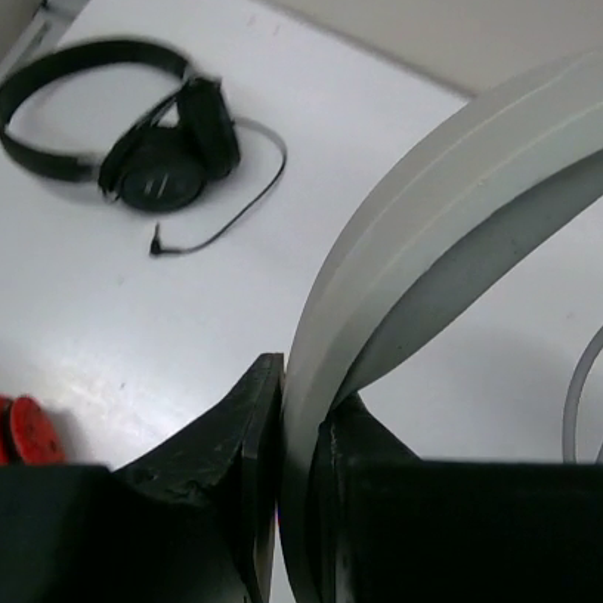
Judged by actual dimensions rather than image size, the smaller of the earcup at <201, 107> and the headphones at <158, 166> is the earcup.
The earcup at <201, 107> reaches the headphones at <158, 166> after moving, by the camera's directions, 3.1 cm left, 4.3 cm down and 0.0 cm back.
